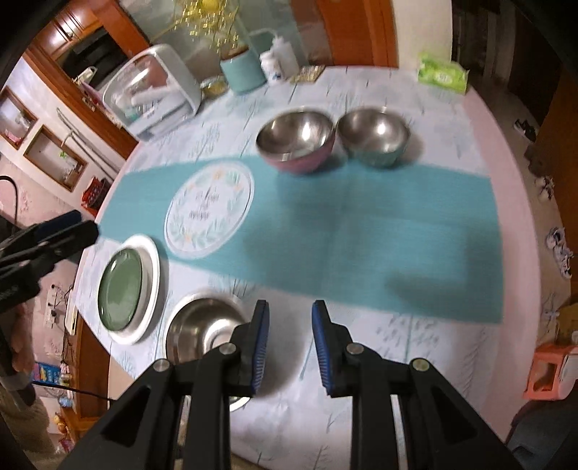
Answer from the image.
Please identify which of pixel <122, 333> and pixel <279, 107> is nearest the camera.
Should be pixel <122, 333>.
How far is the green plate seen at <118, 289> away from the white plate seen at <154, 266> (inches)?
The distance is about 4.7 inches.
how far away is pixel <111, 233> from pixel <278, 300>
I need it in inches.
The distance is about 21.2 inches.
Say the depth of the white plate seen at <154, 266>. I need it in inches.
13.3 inches.
